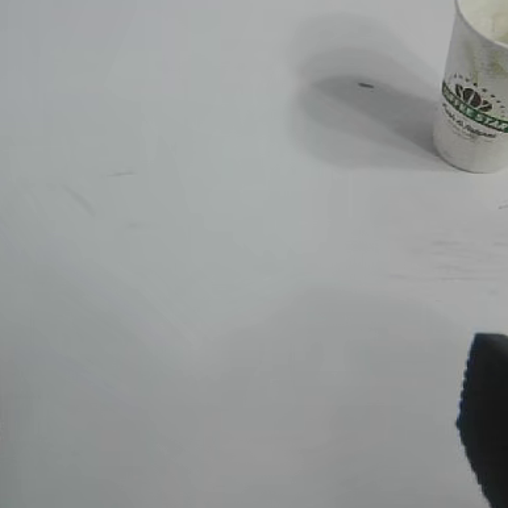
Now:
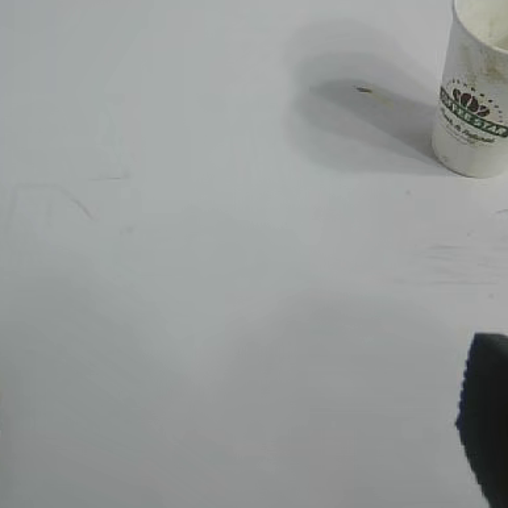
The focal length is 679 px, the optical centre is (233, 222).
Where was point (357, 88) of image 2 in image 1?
[359, 84]
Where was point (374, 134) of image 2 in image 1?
[376, 130]
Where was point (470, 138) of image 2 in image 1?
[472, 134]
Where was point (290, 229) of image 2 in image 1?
[291, 226]
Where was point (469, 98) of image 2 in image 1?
[471, 93]
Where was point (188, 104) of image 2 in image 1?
[189, 100]
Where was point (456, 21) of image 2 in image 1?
[458, 16]
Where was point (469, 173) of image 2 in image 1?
[470, 168]
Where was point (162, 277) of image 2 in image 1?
[163, 273]
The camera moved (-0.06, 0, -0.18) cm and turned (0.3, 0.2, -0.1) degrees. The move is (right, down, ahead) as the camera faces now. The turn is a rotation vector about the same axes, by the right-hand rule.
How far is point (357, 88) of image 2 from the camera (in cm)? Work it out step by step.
In image 1: (359, 84)
Lens distortion: small
Corrected for the turn = (359, 84) rotated by (-0.3, -0.2, 0.1) degrees = (357, 88)
Parallax in x = 357 − 357 = 0 px, too small to triangulate
Depth by eye ≈ 51.6 cm
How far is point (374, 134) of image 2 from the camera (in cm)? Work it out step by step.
In image 1: (376, 130)
Lens distortion: small
Corrected for the turn = (376, 130) rotated by (-0.3, -0.2, 0.1) degrees = (374, 134)
Parallax in x = 374 − 374 = 0 px, too small to triangulate
Depth by eye ≈ 48.9 cm
